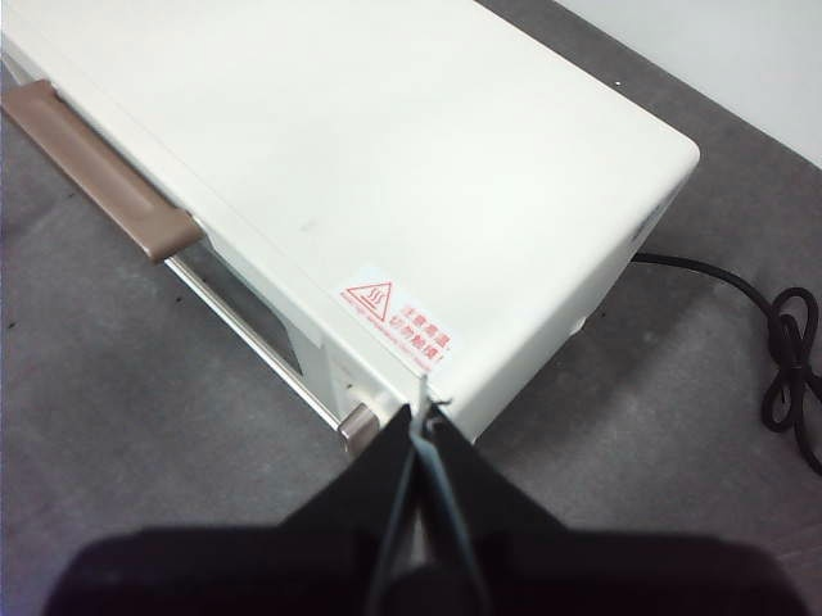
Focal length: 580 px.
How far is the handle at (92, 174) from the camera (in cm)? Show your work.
True size ≈ 2.3 cm
Opposite edges: (79, 188), (115, 152)
Apparent size = √((115 - 79)² + (188 - 152)²) = 51 px
Distance = focal length · true size / apparent size = 580 · 2.3 / 51 = 26.2 cm
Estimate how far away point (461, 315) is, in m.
0.235
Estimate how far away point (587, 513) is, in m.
0.398
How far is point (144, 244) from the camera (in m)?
0.256
